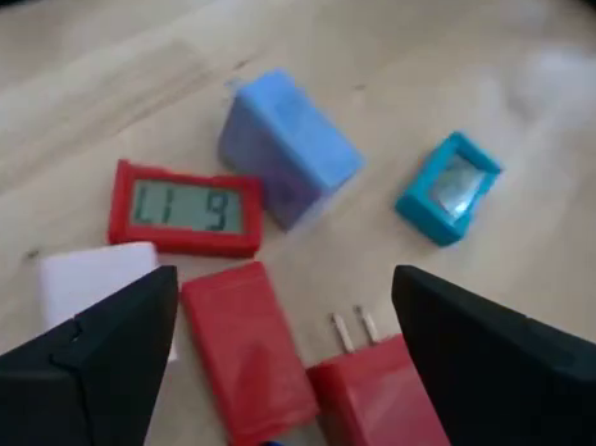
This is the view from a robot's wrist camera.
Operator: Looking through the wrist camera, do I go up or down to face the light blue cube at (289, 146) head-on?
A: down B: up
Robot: B: up
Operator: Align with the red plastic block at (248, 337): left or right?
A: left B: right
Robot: A: left
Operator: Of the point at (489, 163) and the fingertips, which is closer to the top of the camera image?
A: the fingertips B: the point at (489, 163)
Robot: B: the point at (489, 163)
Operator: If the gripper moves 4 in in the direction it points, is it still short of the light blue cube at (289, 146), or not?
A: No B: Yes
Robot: A: No
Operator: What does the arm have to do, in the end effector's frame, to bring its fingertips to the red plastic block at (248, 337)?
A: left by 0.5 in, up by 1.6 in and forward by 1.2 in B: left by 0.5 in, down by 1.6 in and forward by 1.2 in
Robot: B: left by 0.5 in, down by 1.6 in and forward by 1.2 in
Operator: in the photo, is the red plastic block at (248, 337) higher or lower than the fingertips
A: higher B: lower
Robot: B: lower
